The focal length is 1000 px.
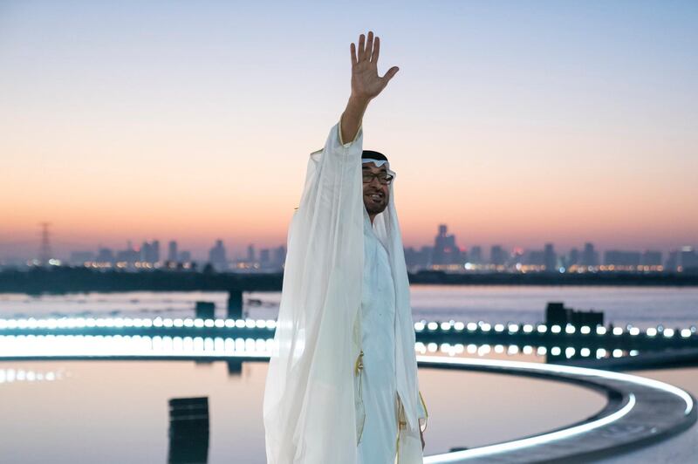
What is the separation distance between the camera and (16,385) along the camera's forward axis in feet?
39.3

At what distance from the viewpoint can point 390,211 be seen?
156 inches

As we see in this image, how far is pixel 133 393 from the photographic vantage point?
36.8ft

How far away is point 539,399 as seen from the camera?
10.4 m

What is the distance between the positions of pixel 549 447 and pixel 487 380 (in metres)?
5.41

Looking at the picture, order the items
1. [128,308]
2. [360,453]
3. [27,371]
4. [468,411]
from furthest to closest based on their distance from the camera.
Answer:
[128,308], [27,371], [468,411], [360,453]

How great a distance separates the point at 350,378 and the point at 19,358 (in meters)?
12.8

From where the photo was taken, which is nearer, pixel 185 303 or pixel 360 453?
pixel 360 453

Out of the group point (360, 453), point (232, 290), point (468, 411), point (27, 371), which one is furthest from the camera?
point (232, 290)

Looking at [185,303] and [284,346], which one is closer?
[284,346]

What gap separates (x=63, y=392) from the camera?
11.4 meters

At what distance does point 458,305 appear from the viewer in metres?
71.1

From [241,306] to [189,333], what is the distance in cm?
307

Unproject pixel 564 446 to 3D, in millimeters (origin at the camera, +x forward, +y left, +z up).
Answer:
(6691, -1438, -1432)

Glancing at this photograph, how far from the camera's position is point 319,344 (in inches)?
139

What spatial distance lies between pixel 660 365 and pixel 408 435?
10435 mm

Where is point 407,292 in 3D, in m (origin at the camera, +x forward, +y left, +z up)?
(3.83, -0.22, -0.23)

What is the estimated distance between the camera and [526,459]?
6223 mm

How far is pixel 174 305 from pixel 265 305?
5345mm

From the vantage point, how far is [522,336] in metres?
22.2

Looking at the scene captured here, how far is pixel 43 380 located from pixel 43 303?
49.1 meters

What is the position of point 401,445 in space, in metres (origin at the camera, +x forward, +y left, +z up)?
(3.70, -0.19, -0.79)

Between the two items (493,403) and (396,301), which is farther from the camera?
(493,403)
